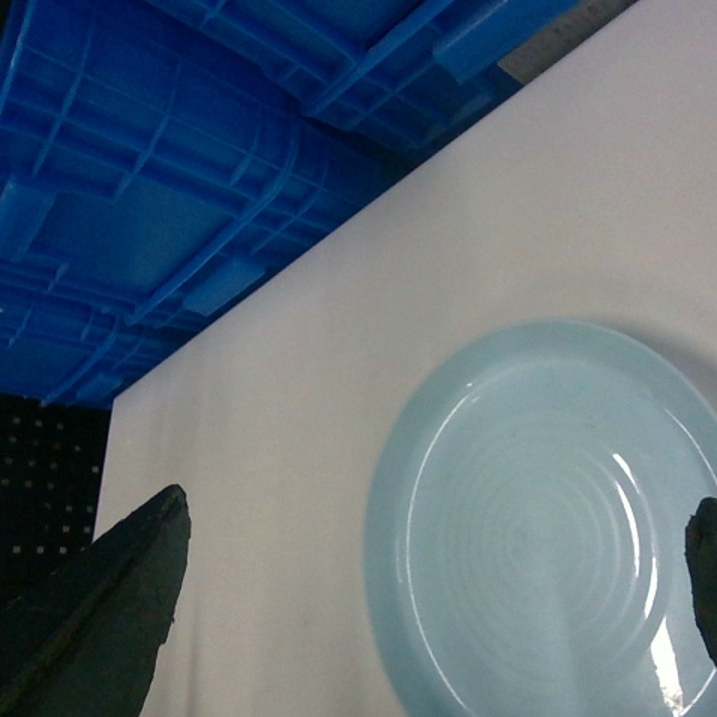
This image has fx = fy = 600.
Robot: what's my move to the crate seen at (404,74) in my own frame, on all axes in cm? Round it. Answer in JSON. Positive means right and up and forward. Answer: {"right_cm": 0, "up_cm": 5, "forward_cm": 31}
